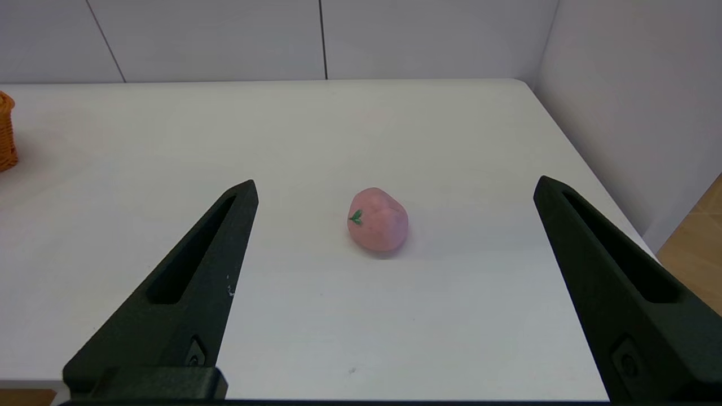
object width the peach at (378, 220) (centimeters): 5.6
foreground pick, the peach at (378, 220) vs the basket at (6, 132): peach
